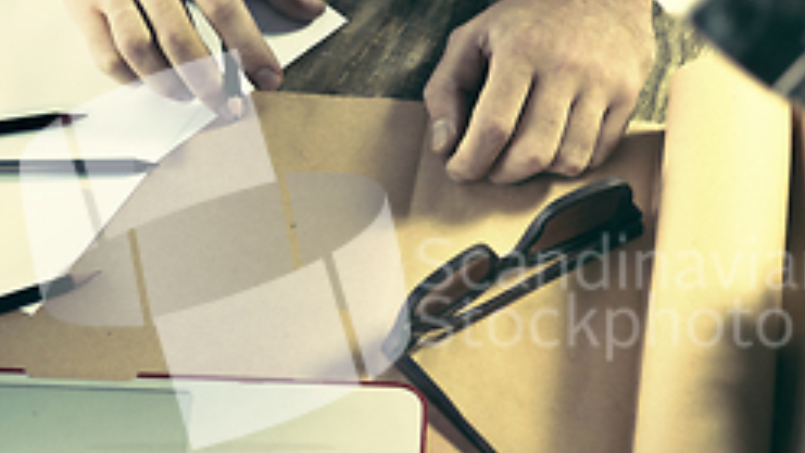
[INFO] camera-to-eyeglasses located at (490,268) distance: 69.0 centimetres
